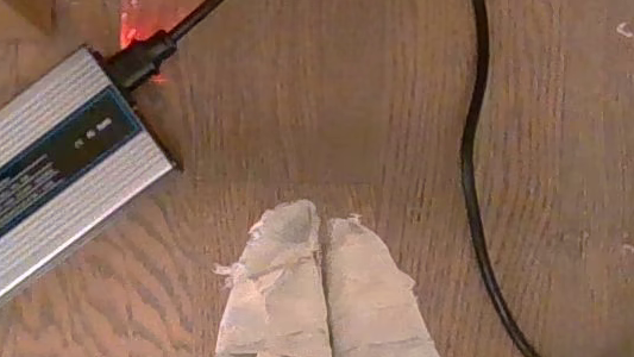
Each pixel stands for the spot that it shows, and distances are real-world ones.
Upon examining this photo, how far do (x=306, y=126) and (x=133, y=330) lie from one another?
193 millimetres

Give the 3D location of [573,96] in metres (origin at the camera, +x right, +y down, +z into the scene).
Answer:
(0.179, -0.055, 0.578)

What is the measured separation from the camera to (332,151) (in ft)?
1.845

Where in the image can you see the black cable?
(470,182)

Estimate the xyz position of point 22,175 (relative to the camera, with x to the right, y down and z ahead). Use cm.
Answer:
(-19.4, -0.2, 49.2)

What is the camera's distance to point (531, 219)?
1.876 ft

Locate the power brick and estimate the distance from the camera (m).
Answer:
[12, 194], 0.491 m

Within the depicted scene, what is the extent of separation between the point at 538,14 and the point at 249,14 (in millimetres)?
204

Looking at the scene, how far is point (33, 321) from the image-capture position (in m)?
0.540

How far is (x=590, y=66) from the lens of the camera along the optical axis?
58.0cm

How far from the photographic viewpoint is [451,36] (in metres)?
0.573

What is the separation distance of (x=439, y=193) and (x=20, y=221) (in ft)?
0.956

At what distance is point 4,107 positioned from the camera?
49.8cm

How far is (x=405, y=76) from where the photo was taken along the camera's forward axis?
0.569m

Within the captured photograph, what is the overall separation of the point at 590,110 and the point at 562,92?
0.079ft

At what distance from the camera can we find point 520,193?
1.876 ft
